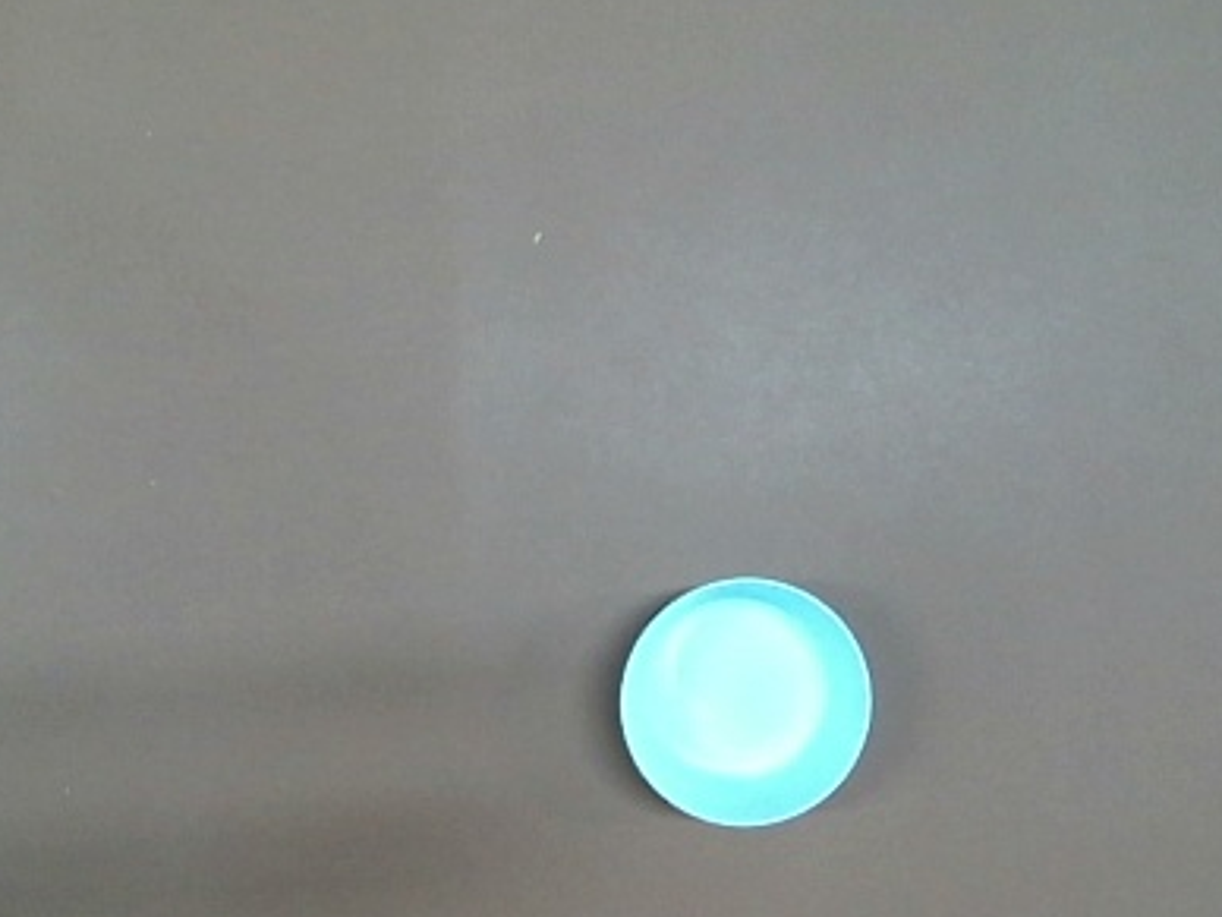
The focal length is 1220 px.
Is the light blue bowl seen at (748, 675)'s width bigger than 6 centimetres? Reply YES or NO.
Answer: YES.
